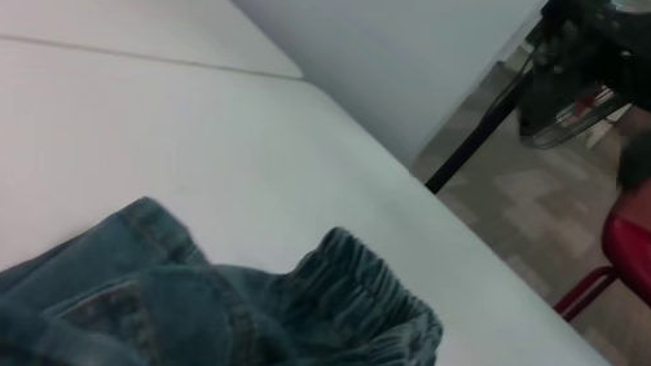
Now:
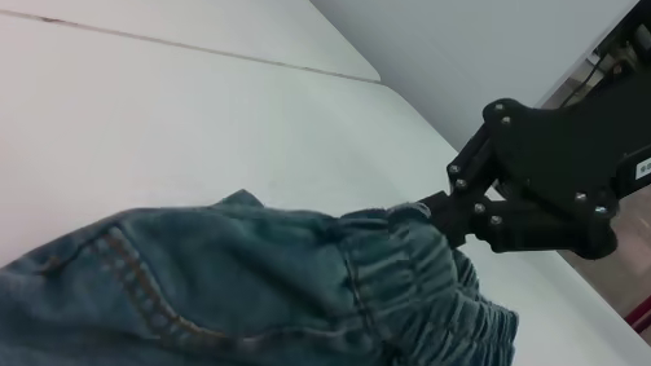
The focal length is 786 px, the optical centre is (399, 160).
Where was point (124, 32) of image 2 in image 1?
[18, 37]
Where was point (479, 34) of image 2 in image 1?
[399, 28]
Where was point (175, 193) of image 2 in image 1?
[70, 202]
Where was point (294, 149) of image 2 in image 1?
[205, 151]
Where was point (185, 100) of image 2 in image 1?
[85, 104]
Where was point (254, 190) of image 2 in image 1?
[158, 196]
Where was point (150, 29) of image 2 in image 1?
[48, 32]
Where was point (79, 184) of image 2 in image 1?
out of view
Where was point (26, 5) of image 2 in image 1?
out of view
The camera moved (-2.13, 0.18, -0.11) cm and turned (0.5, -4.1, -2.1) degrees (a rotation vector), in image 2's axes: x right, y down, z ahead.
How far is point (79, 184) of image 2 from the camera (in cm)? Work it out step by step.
Same point in image 1: out of view, so can't triangulate
Estimated depth ≈ 37.6 cm
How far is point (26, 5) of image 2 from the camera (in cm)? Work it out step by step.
Same point in image 1: out of view, so can't triangulate
Estimated depth ≈ 47.4 cm
